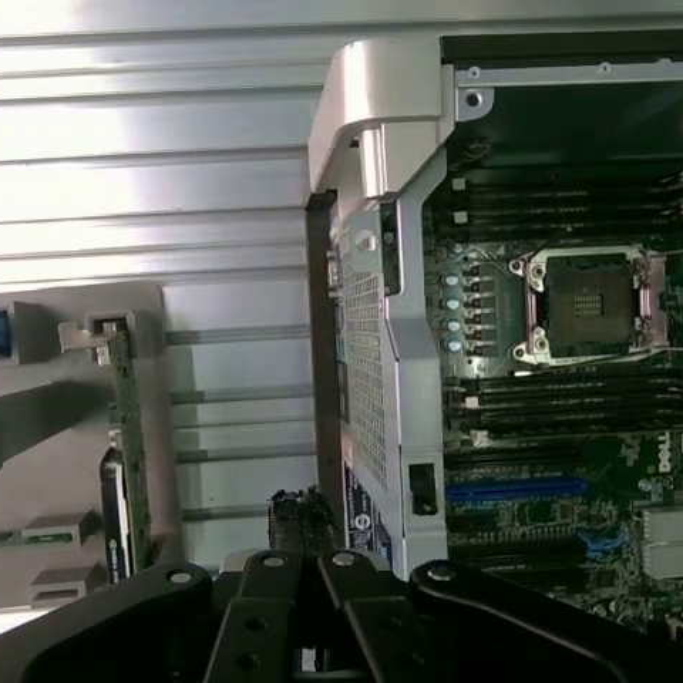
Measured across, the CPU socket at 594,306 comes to 3.3 inches.
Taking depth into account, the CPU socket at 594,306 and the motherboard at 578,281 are 0.8 inches apart.
